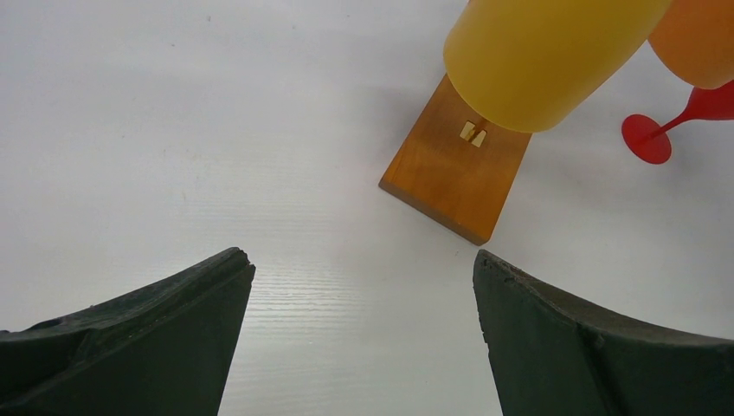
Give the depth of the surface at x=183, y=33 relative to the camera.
40.0 cm

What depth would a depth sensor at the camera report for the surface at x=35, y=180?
31.5 cm

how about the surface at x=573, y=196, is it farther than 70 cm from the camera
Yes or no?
no

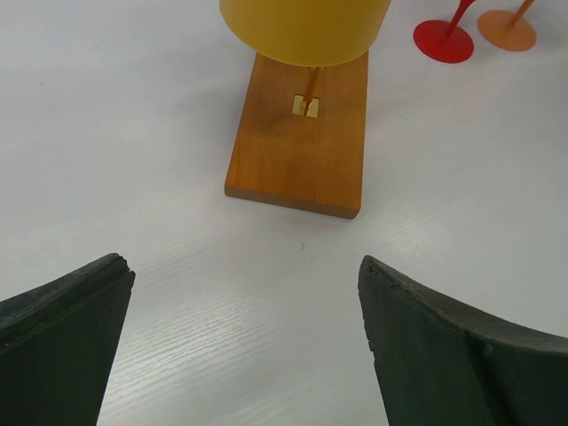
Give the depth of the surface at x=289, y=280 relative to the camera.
32.4 cm

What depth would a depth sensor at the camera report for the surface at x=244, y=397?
27.9 cm

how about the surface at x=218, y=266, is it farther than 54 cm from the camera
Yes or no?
no

